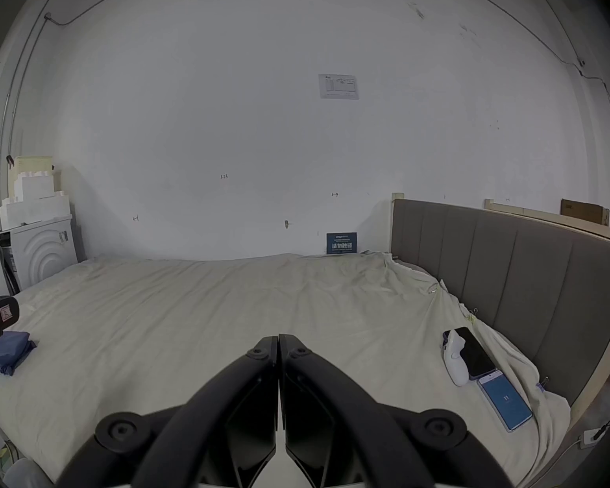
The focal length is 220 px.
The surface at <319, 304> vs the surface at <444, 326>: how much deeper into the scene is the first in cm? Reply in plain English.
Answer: Something like 18.4cm.
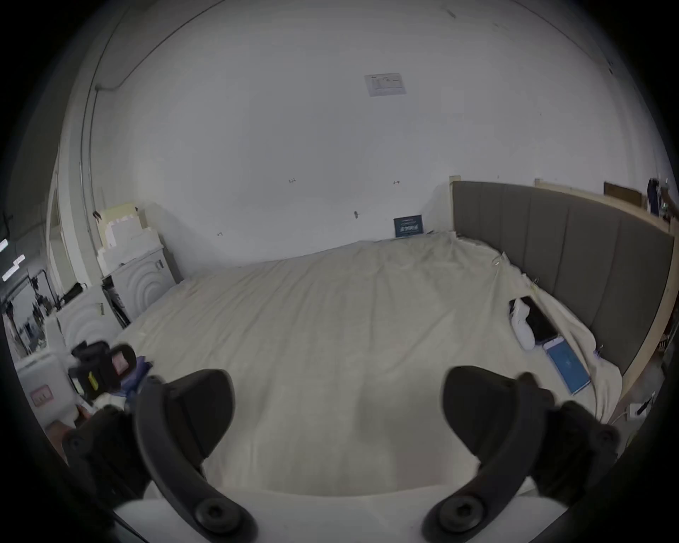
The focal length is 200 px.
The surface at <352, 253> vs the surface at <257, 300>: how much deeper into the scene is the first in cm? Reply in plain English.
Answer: Something like 28.8cm.
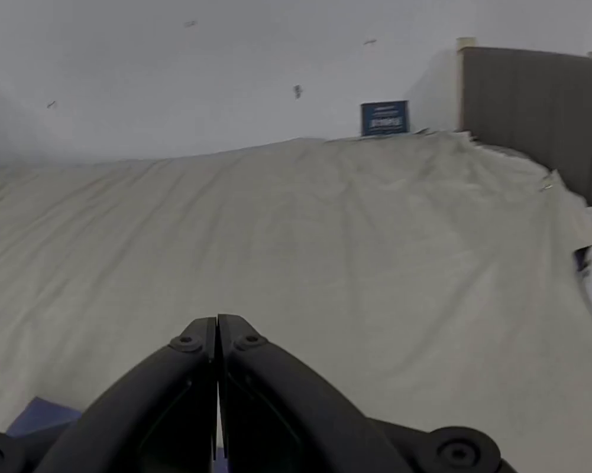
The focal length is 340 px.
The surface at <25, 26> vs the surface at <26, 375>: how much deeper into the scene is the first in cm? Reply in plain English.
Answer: Something like 51.8cm.
